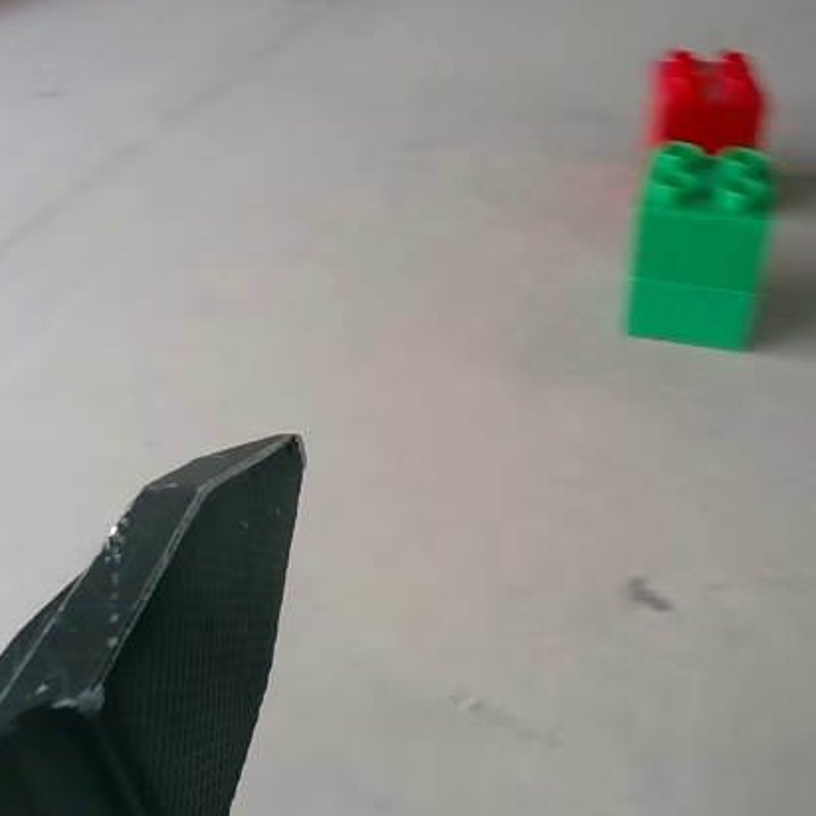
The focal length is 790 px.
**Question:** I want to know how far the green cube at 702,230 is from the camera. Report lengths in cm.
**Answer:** 18.2

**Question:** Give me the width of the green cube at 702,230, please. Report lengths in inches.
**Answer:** 1.1

